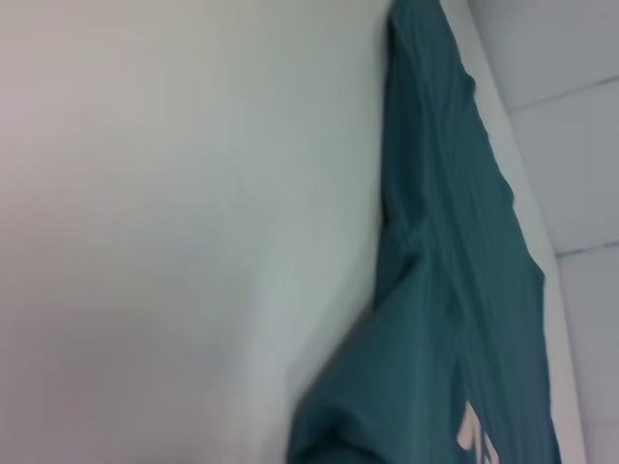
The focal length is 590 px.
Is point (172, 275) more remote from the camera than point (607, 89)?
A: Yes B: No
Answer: B
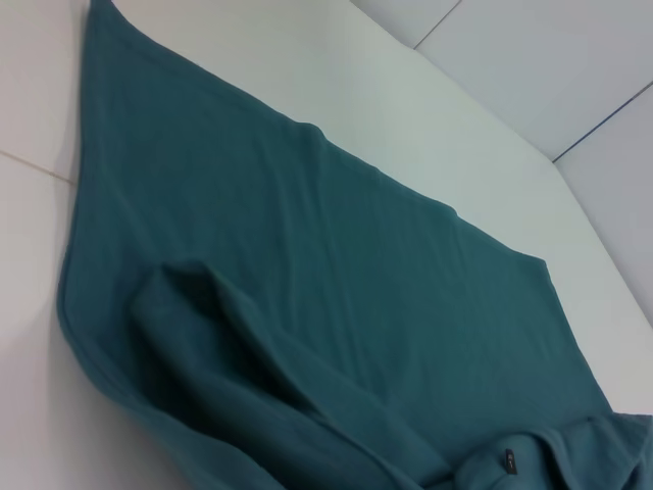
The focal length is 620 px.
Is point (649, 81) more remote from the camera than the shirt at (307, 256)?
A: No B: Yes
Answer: B
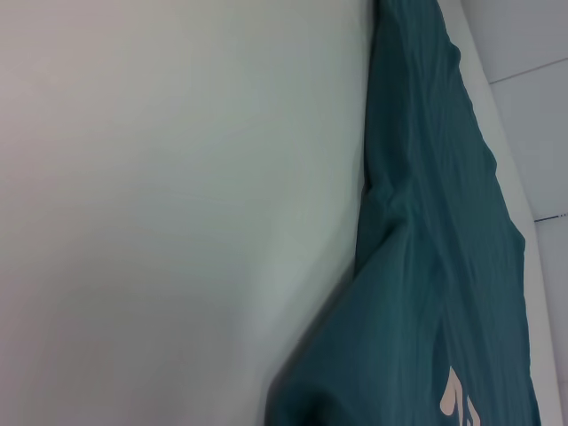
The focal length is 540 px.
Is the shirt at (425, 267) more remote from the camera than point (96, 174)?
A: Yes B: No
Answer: A
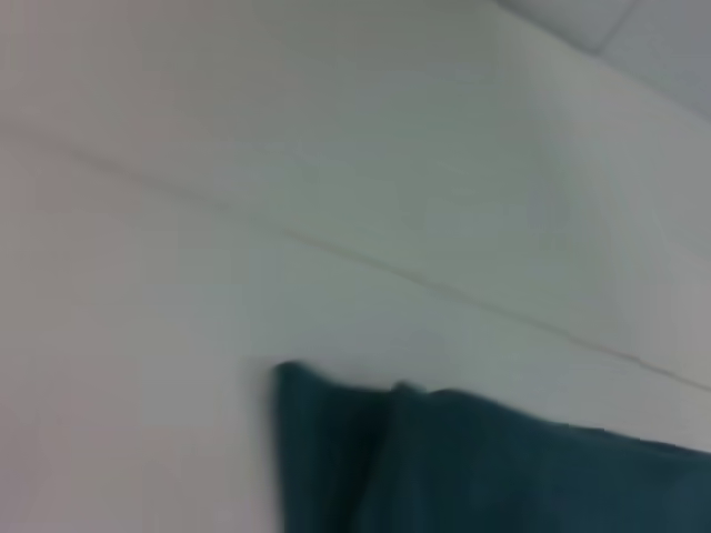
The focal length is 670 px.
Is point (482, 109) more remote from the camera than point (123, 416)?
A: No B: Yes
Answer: B
